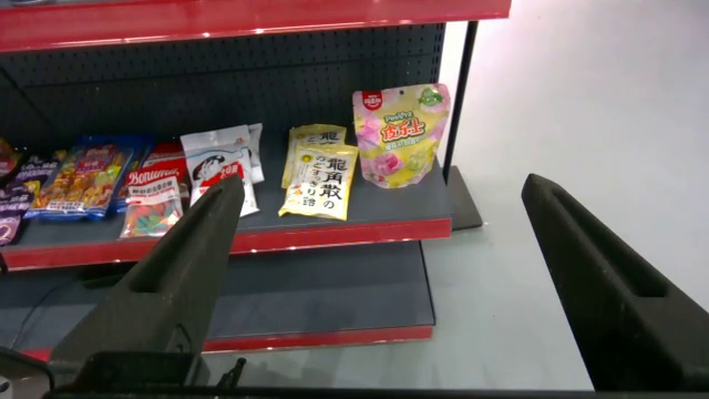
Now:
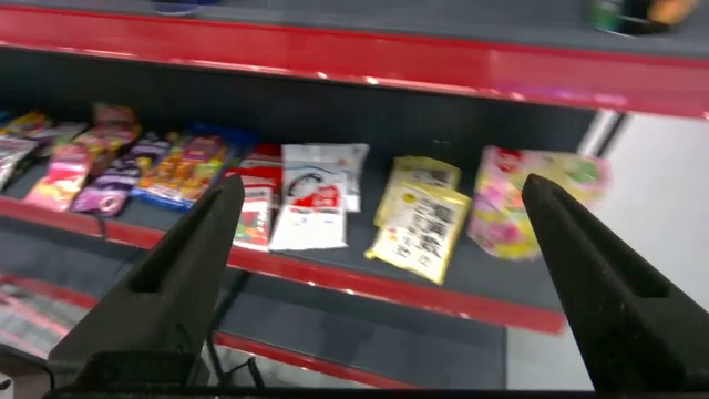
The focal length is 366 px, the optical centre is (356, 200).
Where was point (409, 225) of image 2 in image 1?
[310, 179]
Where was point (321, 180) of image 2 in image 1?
[223, 159]
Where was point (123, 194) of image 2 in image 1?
[16, 220]
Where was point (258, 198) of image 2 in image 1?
[166, 189]
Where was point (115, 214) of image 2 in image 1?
[12, 241]
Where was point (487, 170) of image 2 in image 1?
[359, 112]
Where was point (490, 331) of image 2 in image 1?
[412, 268]
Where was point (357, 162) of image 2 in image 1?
[254, 139]
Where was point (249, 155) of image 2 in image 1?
[149, 156]
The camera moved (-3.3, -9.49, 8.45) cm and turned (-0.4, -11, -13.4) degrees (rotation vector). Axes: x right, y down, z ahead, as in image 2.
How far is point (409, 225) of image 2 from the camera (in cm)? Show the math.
Same point in image 1: (310, 179)
Lens distortion: small
Corrected for the turn = (310, 179) rotated by (0.4, 11, 13.4) degrees = (386, 175)
Disparity in y = 175 - 225 = -50 px
Pixels from centre = 175 - 200 = -25 px
Depth = (focal length · move down - pixels from centre · move ahead) / disparity = (366 · (-9.49) - (-25) · 8.45) / (-50) = (-3473.34 - (-211.25)) / (-50) = -3262.09 / (-50) = 65.2 cm
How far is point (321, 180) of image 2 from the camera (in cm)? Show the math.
Same point in image 1: (223, 159)
Lens distortion: small
Corrected for the turn = (223, 159) rotated by (0.4, 11, 13.4) degrees = (310, 138)
Disparity in y = 138 - 180 = -42 px
Pixels from centre = 138 - 200 = -62 px
Depth = (focal length · move down - pixels from centre · move ahead) / disparity = (366 · (-9.49) - (-62) · 8.45) / (-42) = (-3473.34 - (-523.9)) / (-42) = -2949.44 / (-42) = 70.2 cm
